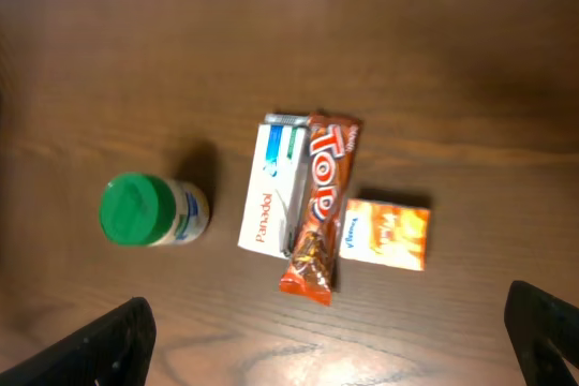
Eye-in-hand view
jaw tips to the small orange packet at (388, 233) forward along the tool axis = 19 cm
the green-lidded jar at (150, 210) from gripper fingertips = 26 cm
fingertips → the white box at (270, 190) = 25 cm
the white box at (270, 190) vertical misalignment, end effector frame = down by 7 cm
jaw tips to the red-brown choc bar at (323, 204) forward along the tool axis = 22 cm
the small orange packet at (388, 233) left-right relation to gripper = right
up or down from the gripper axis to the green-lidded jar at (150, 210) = down
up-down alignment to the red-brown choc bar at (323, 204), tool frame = down by 7 cm
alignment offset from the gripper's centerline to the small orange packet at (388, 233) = right by 6 cm; down by 9 cm
